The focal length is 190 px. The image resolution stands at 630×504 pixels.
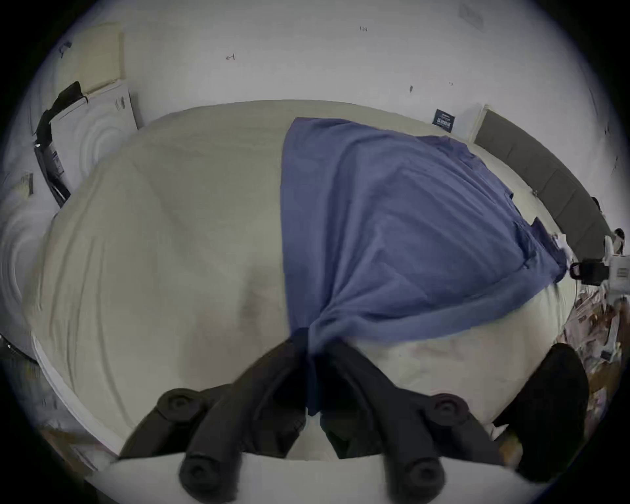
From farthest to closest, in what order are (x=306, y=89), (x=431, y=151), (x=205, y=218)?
1. (x=306, y=89)
2. (x=431, y=151)
3. (x=205, y=218)

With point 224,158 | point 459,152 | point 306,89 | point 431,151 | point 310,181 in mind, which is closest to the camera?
point 310,181

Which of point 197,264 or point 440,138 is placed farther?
point 440,138

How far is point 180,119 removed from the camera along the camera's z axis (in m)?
0.492

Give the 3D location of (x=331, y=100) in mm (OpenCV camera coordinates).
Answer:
(84, -803, 763)

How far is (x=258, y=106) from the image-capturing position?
0.549 meters

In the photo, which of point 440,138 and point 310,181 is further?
point 440,138

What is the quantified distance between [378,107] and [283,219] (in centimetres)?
107.1

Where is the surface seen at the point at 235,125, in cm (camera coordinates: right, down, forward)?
(-19.5, -31.0, 35.8)

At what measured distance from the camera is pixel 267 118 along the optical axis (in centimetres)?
40.4

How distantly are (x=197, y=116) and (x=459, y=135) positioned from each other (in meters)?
1.556

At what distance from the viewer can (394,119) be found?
2.018 ft

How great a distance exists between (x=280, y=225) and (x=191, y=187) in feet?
0.465

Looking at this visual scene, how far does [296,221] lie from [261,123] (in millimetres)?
363

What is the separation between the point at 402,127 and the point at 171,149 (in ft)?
2.346

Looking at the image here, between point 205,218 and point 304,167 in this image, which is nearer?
point 205,218

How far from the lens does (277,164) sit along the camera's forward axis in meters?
0.235

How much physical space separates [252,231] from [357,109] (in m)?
0.821

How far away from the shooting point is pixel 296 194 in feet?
0.644

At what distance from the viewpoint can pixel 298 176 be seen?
217 millimetres

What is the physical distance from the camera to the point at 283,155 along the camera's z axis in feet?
0.831

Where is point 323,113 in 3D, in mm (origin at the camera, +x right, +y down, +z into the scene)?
(25, -451, 491)

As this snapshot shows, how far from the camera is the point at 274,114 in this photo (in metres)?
0.444
